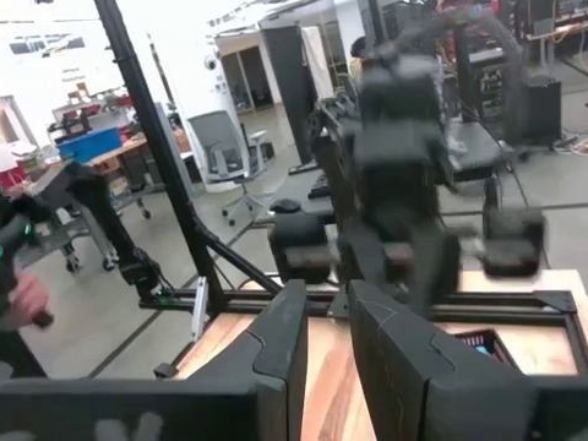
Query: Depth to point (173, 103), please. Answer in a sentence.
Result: Judging by eye, point (173, 103) is 428 cm from the camera.
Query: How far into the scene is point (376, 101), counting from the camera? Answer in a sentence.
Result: Point (376, 101) appears at a camera distance of 30 cm.
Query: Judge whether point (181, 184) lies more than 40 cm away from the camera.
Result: yes
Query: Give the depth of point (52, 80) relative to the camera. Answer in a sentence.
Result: The distance between the lens and point (52, 80) is 430 cm.
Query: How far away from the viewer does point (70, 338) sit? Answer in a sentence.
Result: The image puts point (70, 338) at a depth of 262 cm.
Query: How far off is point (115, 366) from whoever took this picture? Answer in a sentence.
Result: Relative to the camera, point (115, 366) sits at a depth of 221 cm.
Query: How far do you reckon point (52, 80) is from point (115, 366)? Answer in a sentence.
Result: Measured in 3D, the distance from point (52, 80) to point (115, 366) is 357 cm.
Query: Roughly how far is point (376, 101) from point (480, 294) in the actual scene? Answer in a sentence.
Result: The distance separating point (376, 101) and point (480, 294) is roughly 64 cm.
